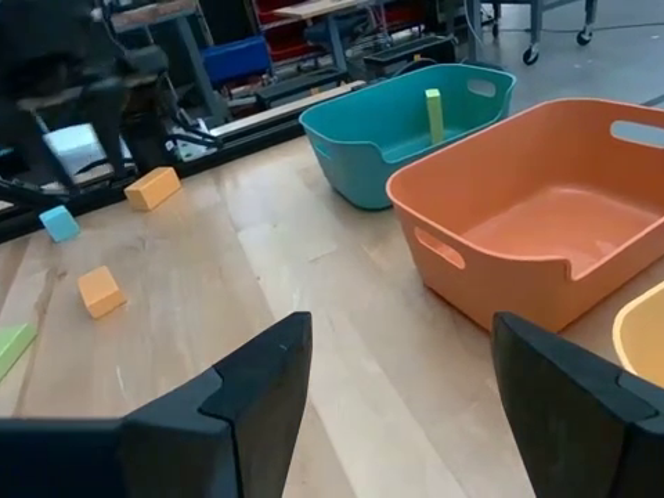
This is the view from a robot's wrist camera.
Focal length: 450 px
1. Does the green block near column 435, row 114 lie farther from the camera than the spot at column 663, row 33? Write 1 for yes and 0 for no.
0
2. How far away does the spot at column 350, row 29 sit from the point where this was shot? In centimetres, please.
about 336.1 centimetres
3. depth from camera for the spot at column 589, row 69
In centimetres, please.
about 299.8 centimetres
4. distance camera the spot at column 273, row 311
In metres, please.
about 0.353 metres
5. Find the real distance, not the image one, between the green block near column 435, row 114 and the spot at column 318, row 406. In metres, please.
about 0.353 metres
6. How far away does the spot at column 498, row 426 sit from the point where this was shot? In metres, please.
about 0.231 metres
